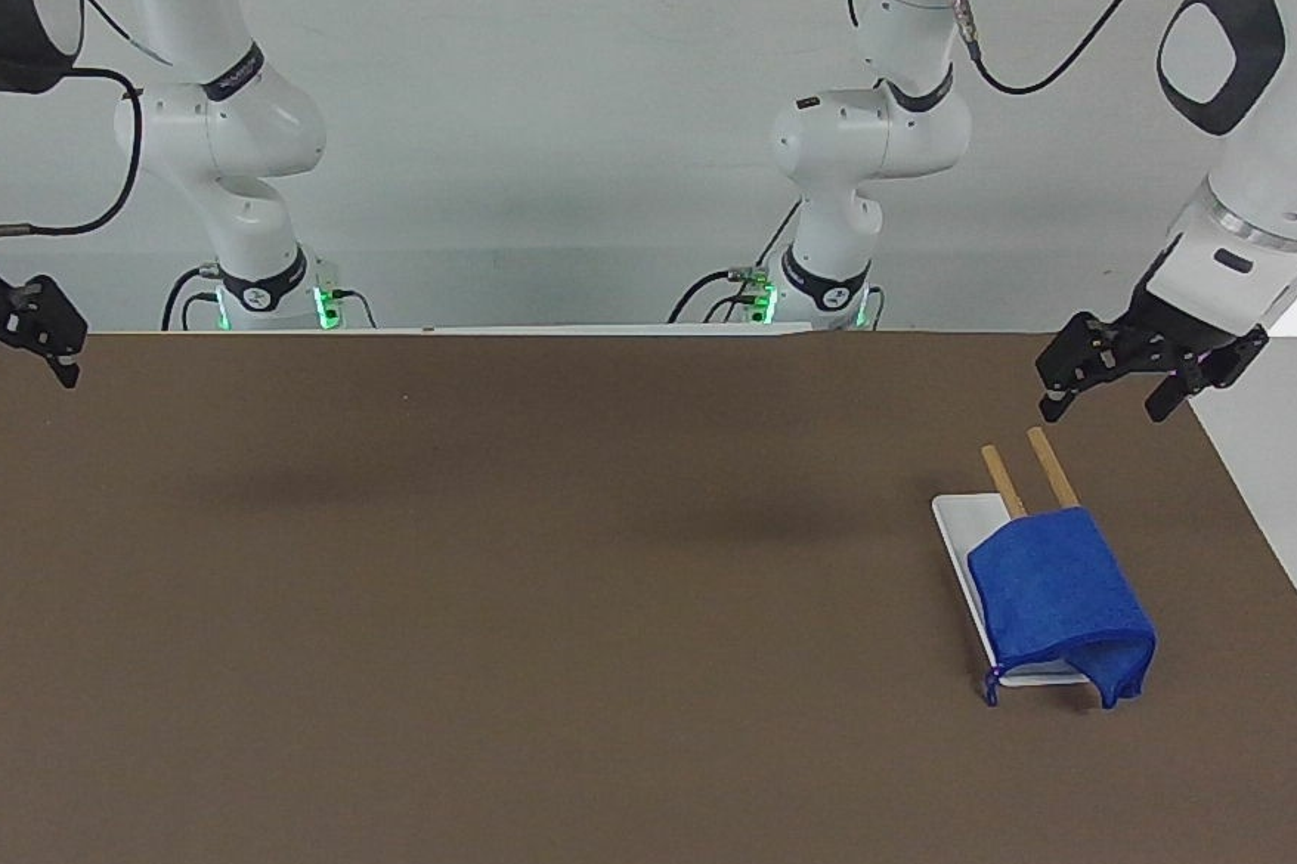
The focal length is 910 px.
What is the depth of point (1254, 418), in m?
1.19
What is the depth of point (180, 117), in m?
1.07
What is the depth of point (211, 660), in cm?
95.1
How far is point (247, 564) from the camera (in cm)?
101.9
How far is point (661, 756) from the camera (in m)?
0.90
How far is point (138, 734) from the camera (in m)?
0.90
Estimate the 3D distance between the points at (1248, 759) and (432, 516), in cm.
89.1
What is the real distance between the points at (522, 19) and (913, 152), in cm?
73.1
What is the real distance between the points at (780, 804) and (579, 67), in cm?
129.1
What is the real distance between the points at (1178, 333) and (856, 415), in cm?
53.7
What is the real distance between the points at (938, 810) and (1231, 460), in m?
0.65
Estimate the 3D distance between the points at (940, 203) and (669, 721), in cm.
142.2
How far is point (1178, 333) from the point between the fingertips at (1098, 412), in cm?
12.8
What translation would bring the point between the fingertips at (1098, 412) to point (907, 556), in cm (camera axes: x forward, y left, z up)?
29.3, 4.2, -13.4
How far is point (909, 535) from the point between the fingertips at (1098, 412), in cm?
32.9
